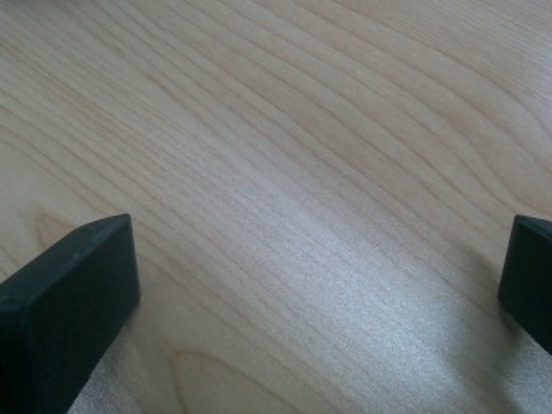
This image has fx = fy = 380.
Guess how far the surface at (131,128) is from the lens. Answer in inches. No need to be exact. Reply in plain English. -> Measured from the camera, the surface at (131,128) is 5in away.
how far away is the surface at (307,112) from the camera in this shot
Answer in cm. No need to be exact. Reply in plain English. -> The camera is separated from the surface at (307,112) by 12cm.
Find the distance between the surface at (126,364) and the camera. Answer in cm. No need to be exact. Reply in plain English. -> The distance between the lens and the surface at (126,364) is 9cm.
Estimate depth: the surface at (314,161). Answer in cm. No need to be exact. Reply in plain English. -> The depth of the surface at (314,161) is 12cm.
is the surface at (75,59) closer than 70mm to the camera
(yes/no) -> No.
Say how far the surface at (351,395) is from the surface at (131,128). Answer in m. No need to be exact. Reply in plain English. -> Taking depth into account, the surface at (351,395) and the surface at (131,128) are 0.10m apart.
